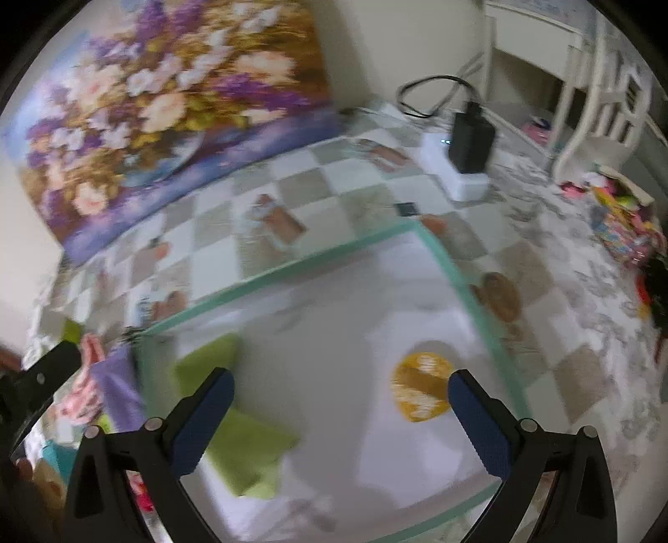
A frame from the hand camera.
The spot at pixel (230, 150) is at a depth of 320 mm.
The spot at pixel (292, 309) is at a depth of 225 mm.
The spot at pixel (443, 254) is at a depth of 204 mm.
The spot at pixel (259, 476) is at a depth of 161 mm.
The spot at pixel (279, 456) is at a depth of 169 mm.
